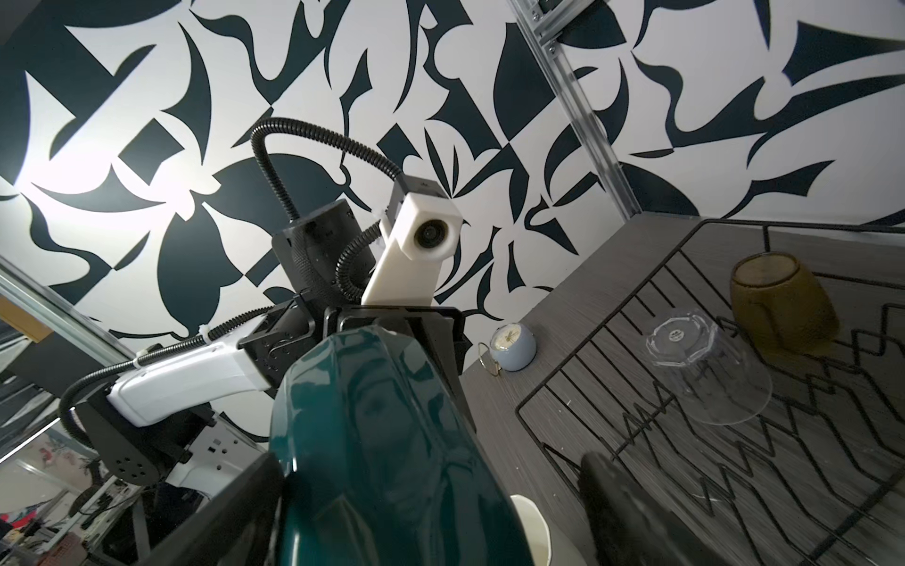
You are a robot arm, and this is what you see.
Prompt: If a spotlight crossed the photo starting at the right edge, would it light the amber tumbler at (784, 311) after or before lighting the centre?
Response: before

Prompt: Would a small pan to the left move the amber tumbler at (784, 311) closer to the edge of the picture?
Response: yes

